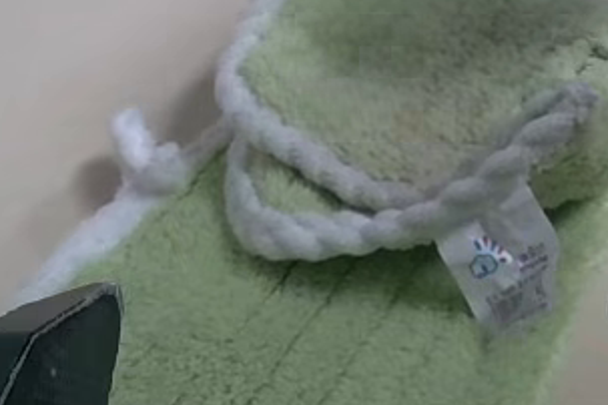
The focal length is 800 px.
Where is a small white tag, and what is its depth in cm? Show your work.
Pixel: (502, 257)
Endpoints: (482, 220), (541, 315)
Apparent size = sqrt((541 - 482)^2 + (315 - 220)^2) = 112 px
Real size: about 2.5 cm
Distance from the camera = focal length * real size / apparent size = 800 * 2.5 / 112 = 17.9 cm
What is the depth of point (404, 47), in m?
0.22
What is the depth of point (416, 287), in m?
0.18
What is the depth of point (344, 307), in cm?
18.0
